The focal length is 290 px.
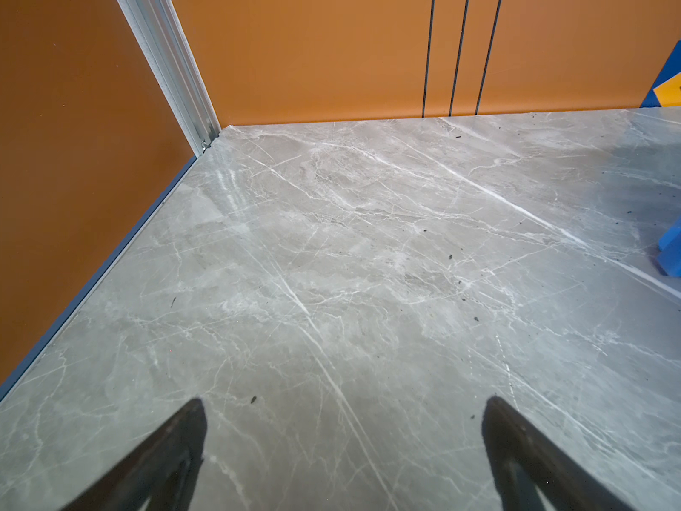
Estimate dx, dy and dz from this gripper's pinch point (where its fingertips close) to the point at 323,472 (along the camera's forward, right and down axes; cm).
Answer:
(5.2, -1.0, 5.3)

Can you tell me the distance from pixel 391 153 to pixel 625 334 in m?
0.251

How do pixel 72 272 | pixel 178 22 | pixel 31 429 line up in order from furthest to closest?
pixel 178 22 > pixel 72 272 > pixel 31 429

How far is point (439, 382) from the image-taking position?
6.56 inches

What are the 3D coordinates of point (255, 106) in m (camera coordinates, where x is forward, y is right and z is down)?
(0.440, -0.130, -0.214)

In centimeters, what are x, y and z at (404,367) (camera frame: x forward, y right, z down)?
(17.4, 3.9, 6.4)

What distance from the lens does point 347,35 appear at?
1.176 ft

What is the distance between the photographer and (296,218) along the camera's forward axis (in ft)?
0.905

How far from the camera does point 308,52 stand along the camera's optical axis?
0.378m

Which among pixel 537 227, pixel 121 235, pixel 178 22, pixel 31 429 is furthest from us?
pixel 178 22

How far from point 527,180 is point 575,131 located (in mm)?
114

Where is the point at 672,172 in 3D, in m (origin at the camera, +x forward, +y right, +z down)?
(0.252, 0.305, -0.072)

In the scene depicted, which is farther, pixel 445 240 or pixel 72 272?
pixel 72 272

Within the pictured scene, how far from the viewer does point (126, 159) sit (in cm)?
35.0

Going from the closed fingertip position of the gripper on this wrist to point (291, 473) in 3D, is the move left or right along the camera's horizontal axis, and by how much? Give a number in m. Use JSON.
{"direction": "left", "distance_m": 0.027}

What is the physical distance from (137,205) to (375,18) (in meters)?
0.365

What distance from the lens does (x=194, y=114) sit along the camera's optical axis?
0.441 metres

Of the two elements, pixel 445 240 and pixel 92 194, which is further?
pixel 92 194

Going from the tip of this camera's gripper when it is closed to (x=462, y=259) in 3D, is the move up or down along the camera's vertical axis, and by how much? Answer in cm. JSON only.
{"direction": "up", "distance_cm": 4.7}

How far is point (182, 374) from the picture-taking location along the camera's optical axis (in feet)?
0.624

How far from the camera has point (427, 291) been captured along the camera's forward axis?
8.14 inches

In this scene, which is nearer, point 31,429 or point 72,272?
point 31,429

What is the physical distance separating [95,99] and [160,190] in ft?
0.380

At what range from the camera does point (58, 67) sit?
0.276 m

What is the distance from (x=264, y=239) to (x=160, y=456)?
203 millimetres

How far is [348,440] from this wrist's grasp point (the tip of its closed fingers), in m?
0.073

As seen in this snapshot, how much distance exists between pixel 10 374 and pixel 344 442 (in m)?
0.287
